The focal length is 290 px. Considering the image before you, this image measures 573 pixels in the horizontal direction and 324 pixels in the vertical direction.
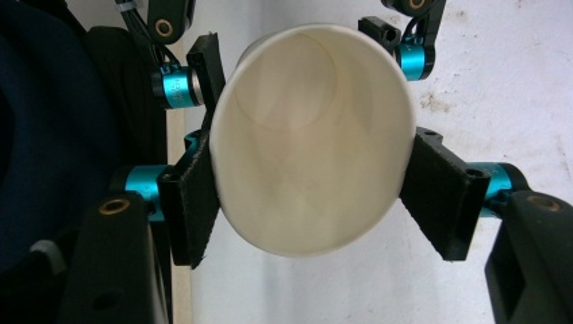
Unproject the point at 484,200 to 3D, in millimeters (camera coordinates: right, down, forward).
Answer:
(51, 10, 76)

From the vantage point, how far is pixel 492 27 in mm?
220

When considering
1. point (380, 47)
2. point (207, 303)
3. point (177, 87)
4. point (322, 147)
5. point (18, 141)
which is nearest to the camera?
point (380, 47)

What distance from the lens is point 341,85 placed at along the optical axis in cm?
13.1

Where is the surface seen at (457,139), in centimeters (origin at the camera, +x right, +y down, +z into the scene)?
(11.9, -1.5, 20.4)

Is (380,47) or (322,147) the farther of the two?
(322,147)

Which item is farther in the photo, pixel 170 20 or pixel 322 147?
pixel 322 147

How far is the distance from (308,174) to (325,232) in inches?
1.24

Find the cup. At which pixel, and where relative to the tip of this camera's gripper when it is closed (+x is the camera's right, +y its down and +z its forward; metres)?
[310,149], offset (0.003, -0.012, 0.028)

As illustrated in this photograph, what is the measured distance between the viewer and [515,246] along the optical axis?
6.0 centimetres

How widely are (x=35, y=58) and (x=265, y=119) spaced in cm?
23.8

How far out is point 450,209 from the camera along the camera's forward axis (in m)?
0.078

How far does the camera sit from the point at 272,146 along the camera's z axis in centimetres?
14.3

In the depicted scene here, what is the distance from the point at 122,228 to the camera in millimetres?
61

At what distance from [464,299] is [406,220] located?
0.060 m

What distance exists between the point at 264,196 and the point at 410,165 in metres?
0.052

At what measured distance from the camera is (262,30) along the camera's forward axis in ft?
0.706

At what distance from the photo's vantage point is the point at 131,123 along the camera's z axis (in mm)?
309
